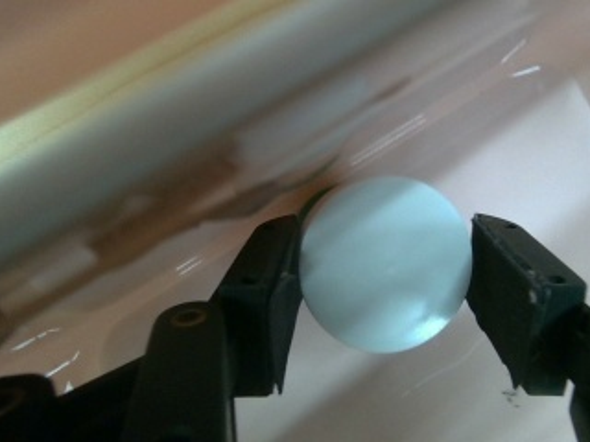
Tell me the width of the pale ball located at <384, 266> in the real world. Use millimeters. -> 37 mm
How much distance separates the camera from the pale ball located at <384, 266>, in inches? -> 3.3 in
